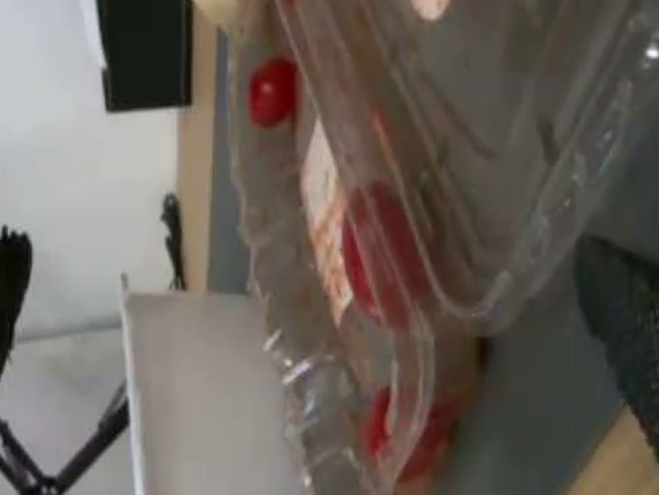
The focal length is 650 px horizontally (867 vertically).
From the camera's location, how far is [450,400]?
0.181 m

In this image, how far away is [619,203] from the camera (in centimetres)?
13.2

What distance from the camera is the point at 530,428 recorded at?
16.8 cm

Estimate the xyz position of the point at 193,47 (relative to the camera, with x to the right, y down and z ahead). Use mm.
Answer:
(-148, -162, 701)

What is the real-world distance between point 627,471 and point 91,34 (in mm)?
640

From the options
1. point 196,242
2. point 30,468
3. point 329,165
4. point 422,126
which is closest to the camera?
point 422,126

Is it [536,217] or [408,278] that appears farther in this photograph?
[408,278]

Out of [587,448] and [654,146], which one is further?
[587,448]

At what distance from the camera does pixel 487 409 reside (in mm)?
185

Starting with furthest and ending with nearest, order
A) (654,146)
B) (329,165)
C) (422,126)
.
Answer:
(329,165), (422,126), (654,146)

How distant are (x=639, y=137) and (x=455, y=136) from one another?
55 millimetres

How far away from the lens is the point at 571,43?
0.136 metres

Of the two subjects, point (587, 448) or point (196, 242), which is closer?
point (587, 448)

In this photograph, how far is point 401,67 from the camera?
19.6cm

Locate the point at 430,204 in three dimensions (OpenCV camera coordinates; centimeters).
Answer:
(2.6, -0.9, 17.9)

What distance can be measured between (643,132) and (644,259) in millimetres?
18

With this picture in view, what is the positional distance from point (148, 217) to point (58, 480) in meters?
0.332

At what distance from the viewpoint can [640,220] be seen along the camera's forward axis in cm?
12.8

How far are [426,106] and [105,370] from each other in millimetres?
1047

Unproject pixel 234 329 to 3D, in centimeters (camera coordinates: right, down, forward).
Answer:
(-5.6, 3.6, 37.9)

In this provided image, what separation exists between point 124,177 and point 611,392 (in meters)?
0.880

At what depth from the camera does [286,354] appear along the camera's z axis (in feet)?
0.832

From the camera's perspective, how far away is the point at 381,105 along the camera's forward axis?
0.198 metres
